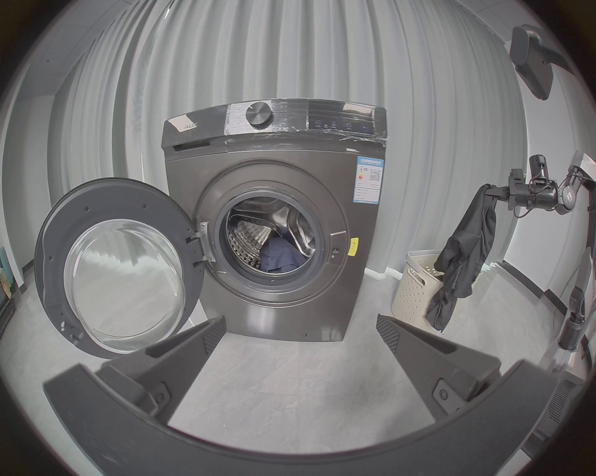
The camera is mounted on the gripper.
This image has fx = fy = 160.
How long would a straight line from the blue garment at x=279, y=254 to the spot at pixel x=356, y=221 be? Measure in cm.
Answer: 32.7 centimeters
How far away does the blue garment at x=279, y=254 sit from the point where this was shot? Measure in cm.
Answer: 61.1 centimeters
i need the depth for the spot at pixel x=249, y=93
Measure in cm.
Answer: 66.8 centimeters
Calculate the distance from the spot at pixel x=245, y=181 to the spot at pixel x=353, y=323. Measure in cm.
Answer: 78.0 centimeters
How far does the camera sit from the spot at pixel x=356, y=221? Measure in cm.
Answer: 39.4 centimeters
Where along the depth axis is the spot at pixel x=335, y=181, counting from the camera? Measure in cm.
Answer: 35.8 centimeters
